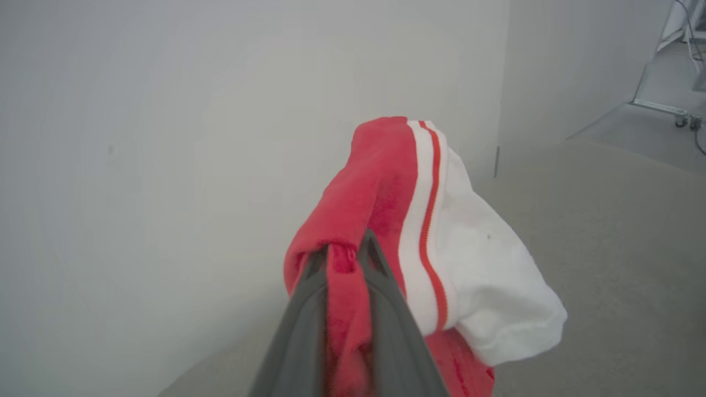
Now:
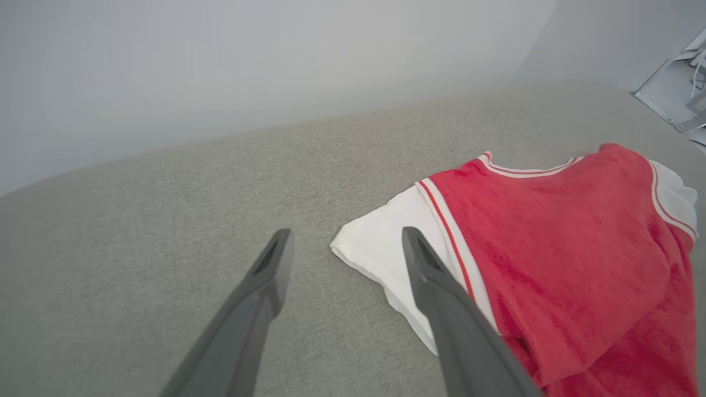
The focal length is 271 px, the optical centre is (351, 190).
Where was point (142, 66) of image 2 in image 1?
[227, 268]
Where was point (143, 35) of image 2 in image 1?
[225, 252]
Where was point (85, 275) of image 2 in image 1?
out of view
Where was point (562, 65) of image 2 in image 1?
[557, 130]
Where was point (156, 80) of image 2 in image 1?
[236, 273]
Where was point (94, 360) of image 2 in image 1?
out of view
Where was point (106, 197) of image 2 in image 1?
[220, 376]
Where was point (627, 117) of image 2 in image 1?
[624, 181]
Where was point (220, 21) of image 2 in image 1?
[270, 227]
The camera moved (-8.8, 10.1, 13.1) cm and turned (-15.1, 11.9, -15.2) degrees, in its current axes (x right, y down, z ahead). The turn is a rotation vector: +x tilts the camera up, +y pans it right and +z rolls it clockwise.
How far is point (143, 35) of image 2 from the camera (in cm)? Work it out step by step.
Match in image 1: (225, 252)
Lens distortion: too large to triangulate
Depth by eye ≈ 31.9 cm
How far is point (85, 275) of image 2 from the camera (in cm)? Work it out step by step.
Match in image 1: out of view, so can't triangulate
Depth by eye ≈ 23.0 cm
